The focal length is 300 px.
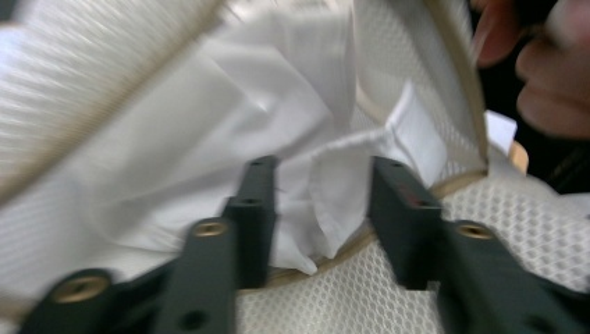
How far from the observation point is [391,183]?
8.3cm

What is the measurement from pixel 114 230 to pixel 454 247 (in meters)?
0.163

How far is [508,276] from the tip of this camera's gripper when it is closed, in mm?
67

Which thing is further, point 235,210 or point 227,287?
point 235,210

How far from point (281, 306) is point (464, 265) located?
0.115m

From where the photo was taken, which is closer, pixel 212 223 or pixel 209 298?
pixel 209 298

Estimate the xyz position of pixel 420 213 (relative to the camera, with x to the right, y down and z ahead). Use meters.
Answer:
(0.030, 0.011, 0.071)

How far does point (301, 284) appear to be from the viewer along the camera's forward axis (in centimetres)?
15.8

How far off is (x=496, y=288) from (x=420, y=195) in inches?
1.13

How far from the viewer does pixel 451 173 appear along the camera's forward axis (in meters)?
0.144

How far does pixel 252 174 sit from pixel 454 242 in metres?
0.057

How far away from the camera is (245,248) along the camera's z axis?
0.076 m

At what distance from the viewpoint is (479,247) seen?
0.062 m

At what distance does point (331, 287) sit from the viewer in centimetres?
15.5

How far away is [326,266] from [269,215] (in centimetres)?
9.0

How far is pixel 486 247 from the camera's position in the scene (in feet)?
0.204

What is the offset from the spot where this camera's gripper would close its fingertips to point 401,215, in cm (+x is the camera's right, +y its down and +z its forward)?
(1.7, 0.5, -3.8)

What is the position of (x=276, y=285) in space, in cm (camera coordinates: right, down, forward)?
(-1.0, 6.2, 15.8)

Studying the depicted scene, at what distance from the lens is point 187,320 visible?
46mm

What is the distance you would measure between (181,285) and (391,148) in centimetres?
9.3

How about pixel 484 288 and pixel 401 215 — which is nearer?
pixel 484 288

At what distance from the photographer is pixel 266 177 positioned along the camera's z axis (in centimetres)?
9.1

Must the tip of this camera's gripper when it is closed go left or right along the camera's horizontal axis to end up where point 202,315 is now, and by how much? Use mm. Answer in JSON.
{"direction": "left", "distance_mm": 24}

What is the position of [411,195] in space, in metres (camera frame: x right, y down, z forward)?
(0.030, 0.007, 0.077)
